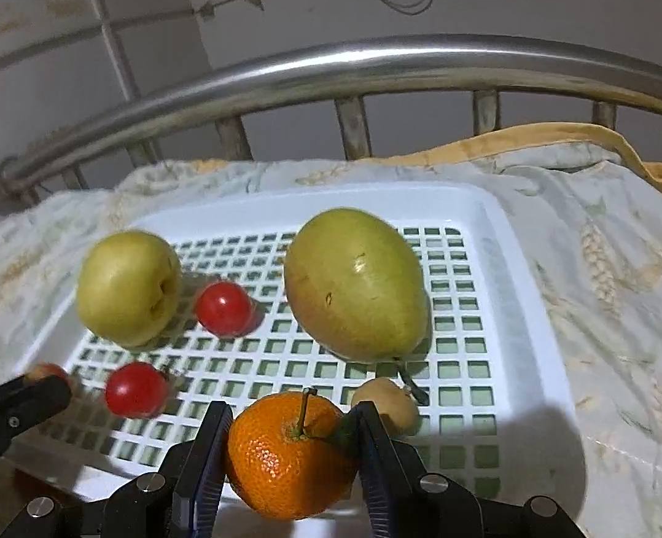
Operator: Find the real distance, not the image one, between the spot at (386, 123) and the spot at (326, 129).
Robot: 0.23 m
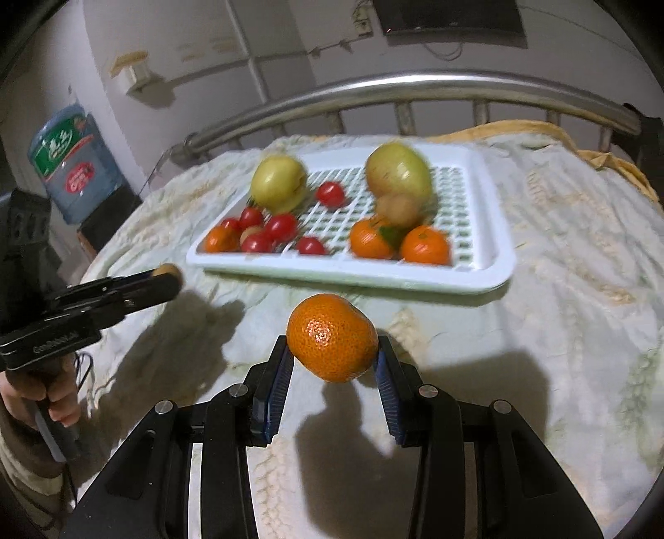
Operator: Find the real distance, not the image one, between the spot at (442, 192) and the spot at (466, 283).
Robot: 0.16 m
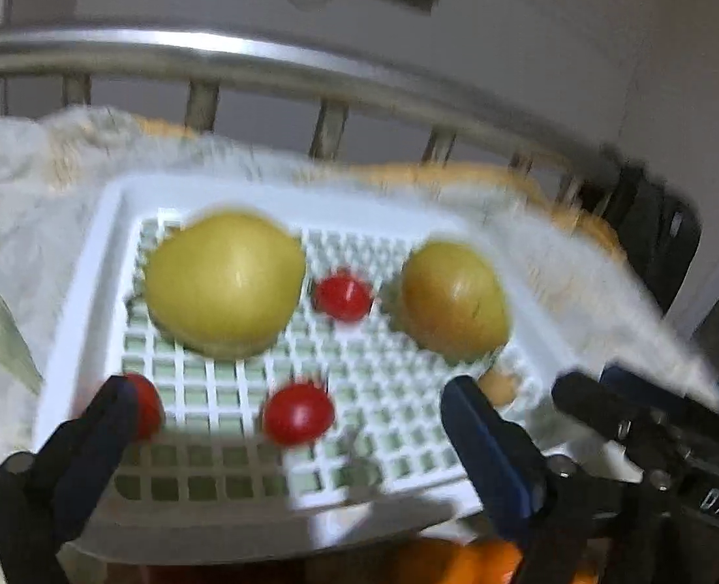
Operator: Find the real distance, not the image one, between the spot at (367, 17) and the spot at (308, 543).
Robot: 1.50 m
